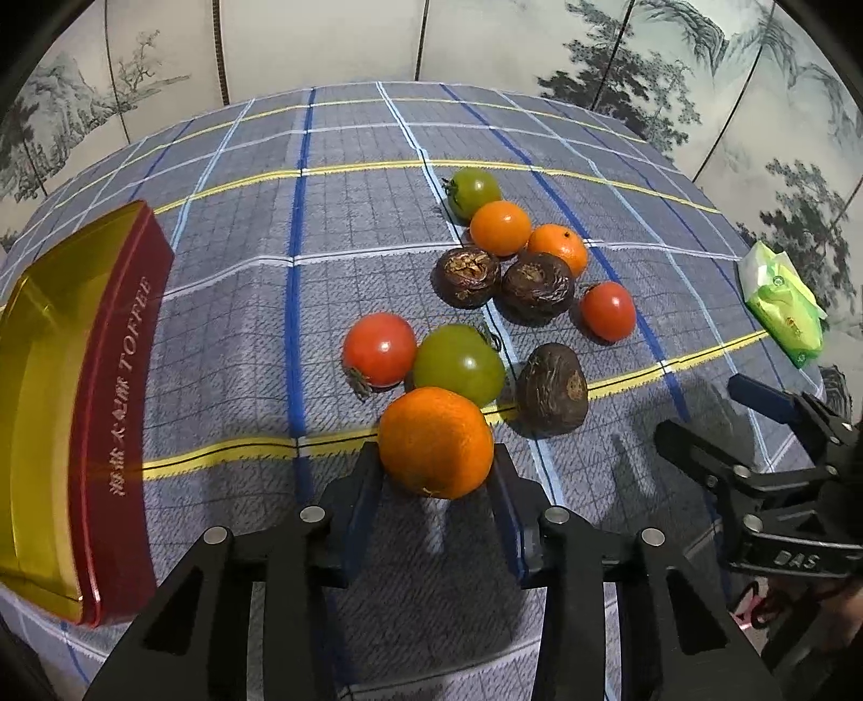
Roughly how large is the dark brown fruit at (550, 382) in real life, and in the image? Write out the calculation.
Real size: about 3.8 cm
Edges: (545, 344), (558, 435)
Size in the image = sqrt((558 - 545)^2 + (435 - 344)^2) = 92 px
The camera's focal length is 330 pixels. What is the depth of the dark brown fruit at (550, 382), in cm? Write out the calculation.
Depth = focal length * real size / size in the image = 330 * 3.8 / 92 = 13.6 cm
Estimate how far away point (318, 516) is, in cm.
7.3
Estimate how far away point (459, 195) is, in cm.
18.9
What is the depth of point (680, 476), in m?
0.141
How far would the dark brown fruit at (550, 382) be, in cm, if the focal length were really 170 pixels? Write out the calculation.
Depth = focal length * real size / size in the image = 170 * 3.8 / 92 = 7.0 cm
